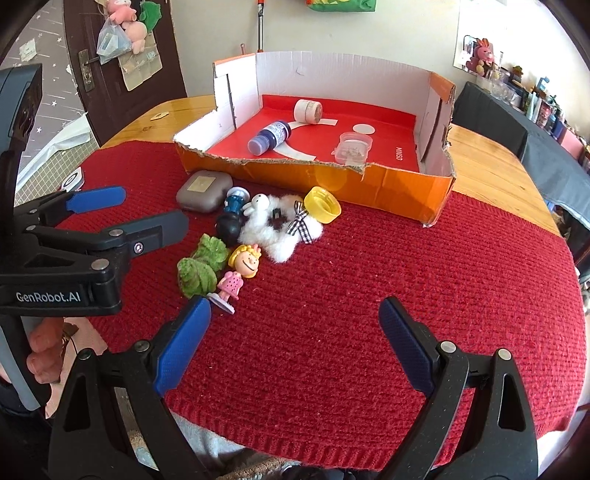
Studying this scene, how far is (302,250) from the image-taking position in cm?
17.2

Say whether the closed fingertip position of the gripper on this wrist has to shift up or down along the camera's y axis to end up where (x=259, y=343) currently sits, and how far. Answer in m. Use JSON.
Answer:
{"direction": "down", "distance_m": 0.031}

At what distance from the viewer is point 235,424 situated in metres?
0.10

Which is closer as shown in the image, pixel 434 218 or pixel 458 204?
pixel 434 218

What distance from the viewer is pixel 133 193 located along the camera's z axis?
0.769 ft

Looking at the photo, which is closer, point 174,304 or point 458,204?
point 174,304

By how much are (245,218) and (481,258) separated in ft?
0.70

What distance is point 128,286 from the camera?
15.5 cm

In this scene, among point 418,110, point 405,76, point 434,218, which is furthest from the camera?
point 418,110

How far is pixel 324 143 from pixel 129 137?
17.59 inches

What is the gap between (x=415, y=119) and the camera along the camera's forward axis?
0.901 feet

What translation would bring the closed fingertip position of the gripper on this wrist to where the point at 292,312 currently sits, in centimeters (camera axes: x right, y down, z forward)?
(-0.1, 1.3, 1.3)

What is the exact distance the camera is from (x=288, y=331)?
134 millimetres

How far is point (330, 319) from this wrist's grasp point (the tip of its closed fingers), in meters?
0.03

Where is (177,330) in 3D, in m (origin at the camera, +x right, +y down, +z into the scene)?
(-0.046, 0.038, 0.077)

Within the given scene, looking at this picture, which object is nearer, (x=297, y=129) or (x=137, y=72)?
(x=297, y=129)

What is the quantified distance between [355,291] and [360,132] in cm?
23.7

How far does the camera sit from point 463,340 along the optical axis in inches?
4.54

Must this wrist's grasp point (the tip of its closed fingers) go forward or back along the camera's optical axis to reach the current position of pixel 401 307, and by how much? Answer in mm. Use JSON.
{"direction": "back", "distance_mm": 38}

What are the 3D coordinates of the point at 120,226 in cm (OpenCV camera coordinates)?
(-8.2, -0.4, 8.6)

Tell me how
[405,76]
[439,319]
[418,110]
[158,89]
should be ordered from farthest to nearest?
1. [158,89]
2. [418,110]
3. [405,76]
4. [439,319]

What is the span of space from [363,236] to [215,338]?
133 mm

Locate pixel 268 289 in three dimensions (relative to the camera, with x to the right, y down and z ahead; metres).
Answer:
(-0.017, 0.037, 0.154)

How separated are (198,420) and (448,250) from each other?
8.91 inches

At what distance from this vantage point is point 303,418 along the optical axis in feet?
0.32

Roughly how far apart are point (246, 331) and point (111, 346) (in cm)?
11.8

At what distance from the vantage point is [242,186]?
220mm
